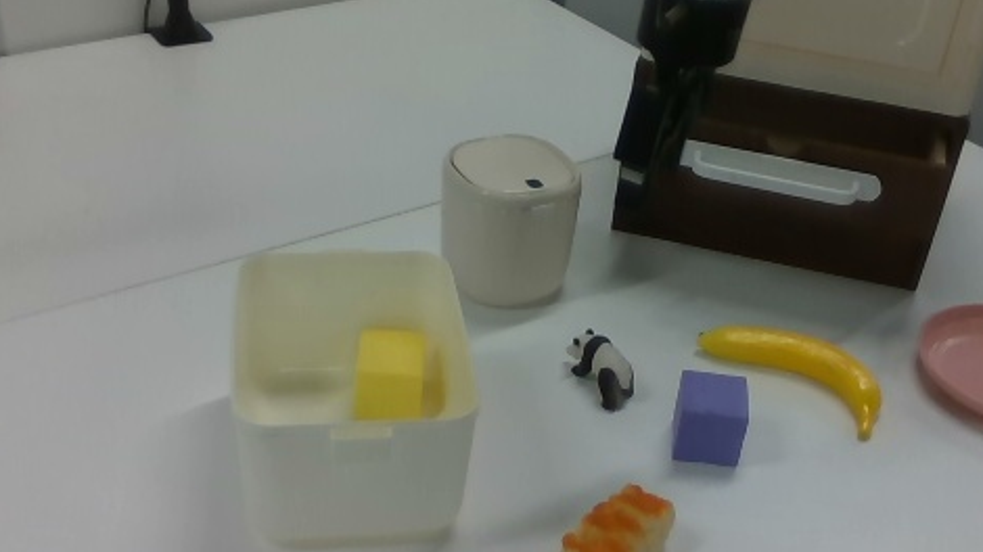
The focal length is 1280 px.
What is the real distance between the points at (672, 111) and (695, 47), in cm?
5.5
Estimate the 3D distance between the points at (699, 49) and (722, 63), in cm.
2.5
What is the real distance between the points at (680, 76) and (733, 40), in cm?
4.4
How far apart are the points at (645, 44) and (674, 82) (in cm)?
3.5
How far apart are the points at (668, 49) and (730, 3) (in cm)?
5.5
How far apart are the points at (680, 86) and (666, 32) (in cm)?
4.4
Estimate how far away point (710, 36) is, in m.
0.89
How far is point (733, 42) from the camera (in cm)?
90.6
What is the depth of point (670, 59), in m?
0.90
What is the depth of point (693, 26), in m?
0.89
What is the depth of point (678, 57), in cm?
89.9
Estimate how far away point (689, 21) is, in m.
0.89
